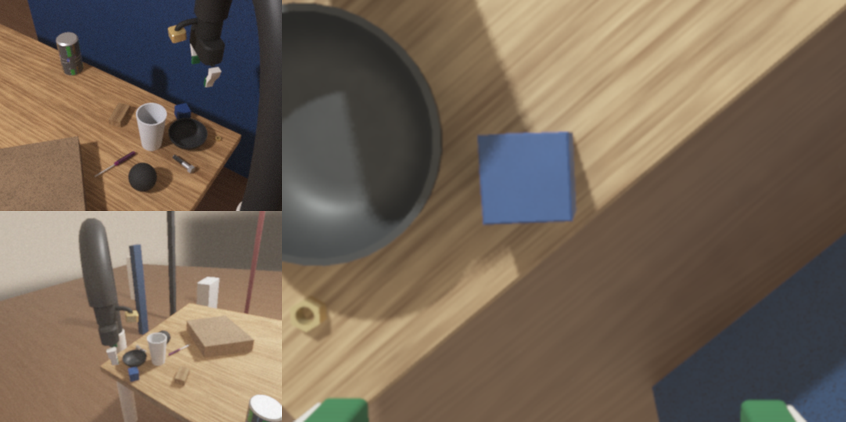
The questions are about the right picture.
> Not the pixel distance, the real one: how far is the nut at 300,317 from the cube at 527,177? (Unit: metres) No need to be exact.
0.13 metres
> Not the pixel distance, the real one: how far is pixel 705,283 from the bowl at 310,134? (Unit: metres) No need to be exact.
0.77 metres
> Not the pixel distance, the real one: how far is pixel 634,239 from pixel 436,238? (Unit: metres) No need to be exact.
0.68 metres
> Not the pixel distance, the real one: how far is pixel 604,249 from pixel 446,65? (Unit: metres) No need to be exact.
0.70 metres
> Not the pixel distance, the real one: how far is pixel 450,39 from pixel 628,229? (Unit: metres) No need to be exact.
0.70 metres
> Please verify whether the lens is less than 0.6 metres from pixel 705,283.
nope
